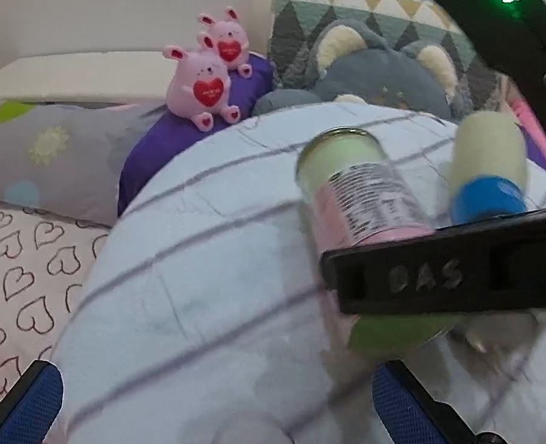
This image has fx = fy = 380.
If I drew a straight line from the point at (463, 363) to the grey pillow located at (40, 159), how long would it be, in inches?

Roughly 37.5 inches in a straight line.

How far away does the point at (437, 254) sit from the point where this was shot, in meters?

I'd estimate 0.091 meters.

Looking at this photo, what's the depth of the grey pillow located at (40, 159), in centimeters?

Estimated at 80.1 centimeters.

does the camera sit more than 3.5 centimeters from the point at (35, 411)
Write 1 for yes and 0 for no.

1

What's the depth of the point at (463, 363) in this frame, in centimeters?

About 19.4 centimeters from the camera.

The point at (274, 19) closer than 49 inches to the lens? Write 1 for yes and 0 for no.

1

